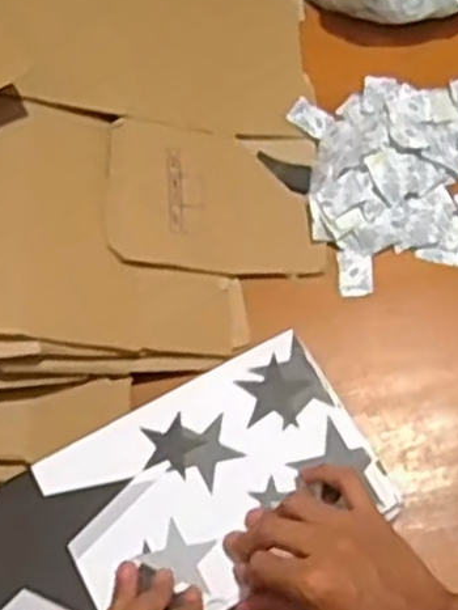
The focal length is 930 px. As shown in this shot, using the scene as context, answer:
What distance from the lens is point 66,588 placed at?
60.6 cm

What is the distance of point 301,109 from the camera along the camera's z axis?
853mm

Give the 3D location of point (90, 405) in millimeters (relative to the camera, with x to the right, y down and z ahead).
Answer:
(-109, 79, 738)

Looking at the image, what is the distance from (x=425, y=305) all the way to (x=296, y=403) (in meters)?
0.193

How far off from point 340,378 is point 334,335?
0.125 feet

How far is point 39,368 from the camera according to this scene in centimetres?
71.4

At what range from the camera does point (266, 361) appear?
65.8 centimetres

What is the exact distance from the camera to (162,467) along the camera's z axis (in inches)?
24.93

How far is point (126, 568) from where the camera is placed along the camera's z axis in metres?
0.604

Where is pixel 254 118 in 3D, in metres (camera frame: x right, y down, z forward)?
(0.024, -0.169, 0.841)

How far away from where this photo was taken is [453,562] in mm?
682

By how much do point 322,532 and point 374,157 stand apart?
376mm

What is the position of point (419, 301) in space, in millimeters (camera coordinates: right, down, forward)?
(162, -3, 782)

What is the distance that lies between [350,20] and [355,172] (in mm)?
190

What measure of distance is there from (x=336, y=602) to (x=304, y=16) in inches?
23.00

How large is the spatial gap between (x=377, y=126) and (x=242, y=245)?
0.168 meters

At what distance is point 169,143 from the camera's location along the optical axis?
80.9 cm

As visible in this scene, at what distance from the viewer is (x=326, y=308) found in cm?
78.7
